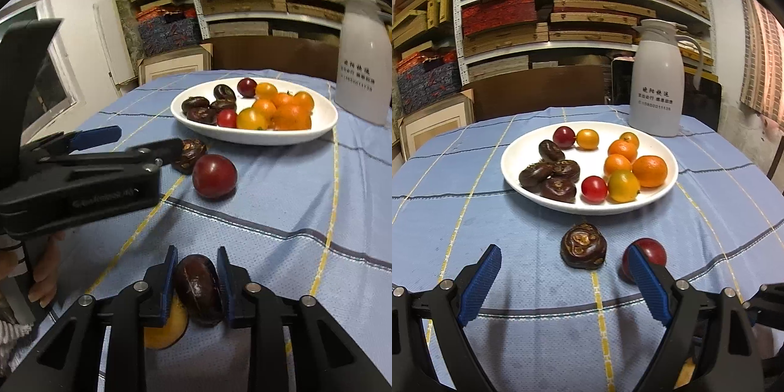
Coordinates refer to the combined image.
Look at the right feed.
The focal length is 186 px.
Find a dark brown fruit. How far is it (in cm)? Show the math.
Pixel: (583, 245)
Edge pixels: (561, 243), (606, 248)
Span in pixels = sqrt((606 - 561)^2 + (248 - 243)^2) = 45 px
Physical span ≈ 4.0 cm
Distance = focal length * physical span / span in pixels = 186 * 4.0 / 45 = 16.5 cm
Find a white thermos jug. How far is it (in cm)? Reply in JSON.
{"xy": [655, 78], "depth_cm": 30.6}
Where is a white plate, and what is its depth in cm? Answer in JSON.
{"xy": [663, 192], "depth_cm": 17.6}
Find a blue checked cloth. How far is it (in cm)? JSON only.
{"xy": [446, 186], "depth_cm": 27.3}
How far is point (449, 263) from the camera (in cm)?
16.6
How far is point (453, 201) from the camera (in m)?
0.243
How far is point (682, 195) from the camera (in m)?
0.225
